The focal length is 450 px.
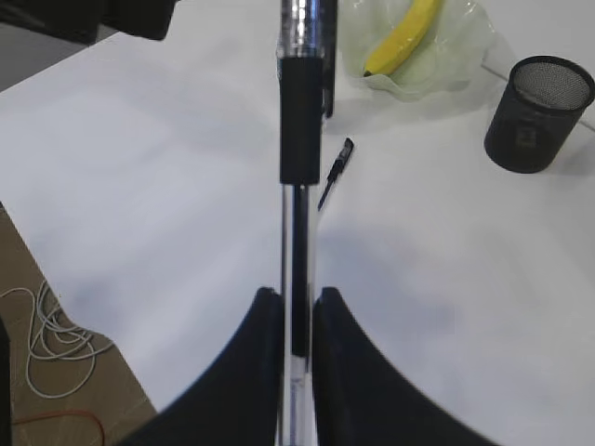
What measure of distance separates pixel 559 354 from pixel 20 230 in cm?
59.6

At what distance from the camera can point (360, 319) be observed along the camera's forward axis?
45.0cm

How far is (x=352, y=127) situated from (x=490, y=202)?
19.1cm

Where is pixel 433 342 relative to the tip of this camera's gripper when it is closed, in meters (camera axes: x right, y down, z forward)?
(0.128, 0.104, 0.311)

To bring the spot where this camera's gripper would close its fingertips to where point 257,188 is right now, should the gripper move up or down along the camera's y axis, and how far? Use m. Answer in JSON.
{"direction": "up", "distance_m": 0.046}

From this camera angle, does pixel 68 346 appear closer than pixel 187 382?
No

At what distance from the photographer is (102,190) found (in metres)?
0.57

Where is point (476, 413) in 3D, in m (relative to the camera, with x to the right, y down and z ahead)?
(0.153, 0.180, 0.396)

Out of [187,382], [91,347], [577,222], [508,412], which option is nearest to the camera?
[508,412]

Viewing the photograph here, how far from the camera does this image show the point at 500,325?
43.7 cm

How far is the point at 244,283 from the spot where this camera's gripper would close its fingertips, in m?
0.37

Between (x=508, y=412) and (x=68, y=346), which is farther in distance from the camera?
(x=68, y=346)

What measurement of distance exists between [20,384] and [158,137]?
1078 mm

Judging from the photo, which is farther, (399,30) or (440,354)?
(399,30)

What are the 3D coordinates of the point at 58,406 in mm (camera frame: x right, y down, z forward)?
(-655, 548, 1250)

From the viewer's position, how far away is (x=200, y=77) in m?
0.67

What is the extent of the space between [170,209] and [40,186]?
0.605 feet

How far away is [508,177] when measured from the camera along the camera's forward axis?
53.3 centimetres

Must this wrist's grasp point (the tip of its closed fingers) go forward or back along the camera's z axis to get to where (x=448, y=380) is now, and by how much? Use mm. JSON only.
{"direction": "forward", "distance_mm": 292}

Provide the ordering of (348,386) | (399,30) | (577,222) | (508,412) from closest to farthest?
(348,386) → (508,412) → (577,222) → (399,30)

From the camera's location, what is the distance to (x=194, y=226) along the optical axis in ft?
1.74

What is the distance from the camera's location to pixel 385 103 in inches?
24.17

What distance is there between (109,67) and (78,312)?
1.298 feet

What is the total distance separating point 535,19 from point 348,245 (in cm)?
48.5

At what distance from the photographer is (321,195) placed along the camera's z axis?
53.6 centimetres

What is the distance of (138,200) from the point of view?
0.56 m

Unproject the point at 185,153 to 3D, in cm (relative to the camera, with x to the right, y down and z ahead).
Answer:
(-14.8, -6.7, 59.4)
